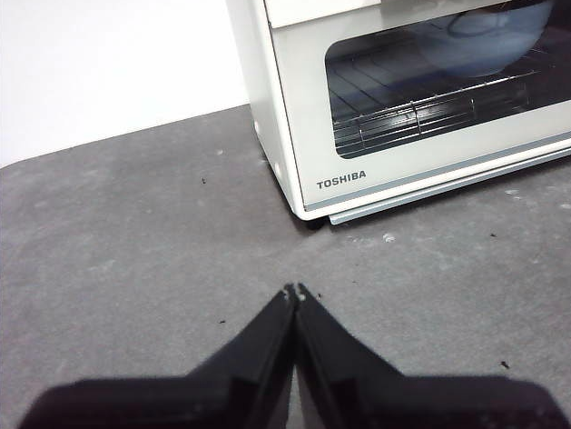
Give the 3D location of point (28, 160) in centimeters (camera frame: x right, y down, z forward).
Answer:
(-42.2, -8.9, 68.9)

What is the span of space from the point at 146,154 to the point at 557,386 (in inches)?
21.97

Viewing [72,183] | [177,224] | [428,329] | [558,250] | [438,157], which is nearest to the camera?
[428,329]

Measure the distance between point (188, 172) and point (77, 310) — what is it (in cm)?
23.9

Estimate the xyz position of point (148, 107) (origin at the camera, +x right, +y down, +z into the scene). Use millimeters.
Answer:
(-229, -179, 697)

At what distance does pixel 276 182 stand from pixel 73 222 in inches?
9.23

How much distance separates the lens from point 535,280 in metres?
0.275

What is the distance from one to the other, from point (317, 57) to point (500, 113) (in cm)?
16.7

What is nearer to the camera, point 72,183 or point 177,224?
point 177,224

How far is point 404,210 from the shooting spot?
37.2 centimetres

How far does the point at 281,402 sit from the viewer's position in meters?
0.099

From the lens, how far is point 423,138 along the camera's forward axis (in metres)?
0.331

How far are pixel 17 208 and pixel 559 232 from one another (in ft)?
1.943

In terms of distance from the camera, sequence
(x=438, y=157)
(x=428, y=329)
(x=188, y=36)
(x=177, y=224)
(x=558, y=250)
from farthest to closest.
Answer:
(x=188, y=36) > (x=177, y=224) > (x=438, y=157) > (x=558, y=250) > (x=428, y=329)

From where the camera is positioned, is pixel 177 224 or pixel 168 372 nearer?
pixel 168 372

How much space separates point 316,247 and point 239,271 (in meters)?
0.068

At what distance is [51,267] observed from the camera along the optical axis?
40.1cm

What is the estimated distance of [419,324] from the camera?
0.264 m

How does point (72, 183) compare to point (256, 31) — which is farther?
point (72, 183)

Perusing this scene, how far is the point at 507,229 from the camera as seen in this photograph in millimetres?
324

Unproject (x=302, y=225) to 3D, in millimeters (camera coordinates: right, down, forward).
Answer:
(16, 11, 382)

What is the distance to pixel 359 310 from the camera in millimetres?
283

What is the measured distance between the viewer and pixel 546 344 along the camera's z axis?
23.4 cm
